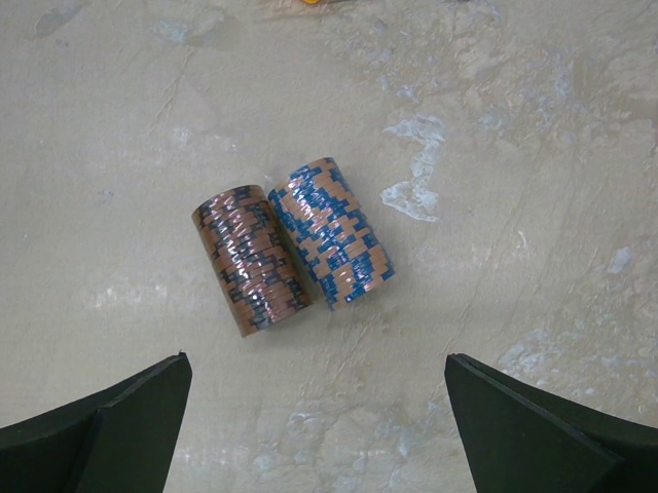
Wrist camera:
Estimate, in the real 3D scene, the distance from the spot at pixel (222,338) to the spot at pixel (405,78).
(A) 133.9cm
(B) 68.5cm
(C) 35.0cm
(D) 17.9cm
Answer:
D
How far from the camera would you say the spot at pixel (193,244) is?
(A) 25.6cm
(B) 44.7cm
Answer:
A
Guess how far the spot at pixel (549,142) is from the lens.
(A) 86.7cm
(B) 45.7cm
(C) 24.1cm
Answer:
C
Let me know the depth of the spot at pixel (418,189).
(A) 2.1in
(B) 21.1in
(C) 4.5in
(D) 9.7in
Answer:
D
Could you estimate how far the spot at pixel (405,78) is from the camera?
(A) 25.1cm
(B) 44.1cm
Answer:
A
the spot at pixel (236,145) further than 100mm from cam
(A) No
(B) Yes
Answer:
B
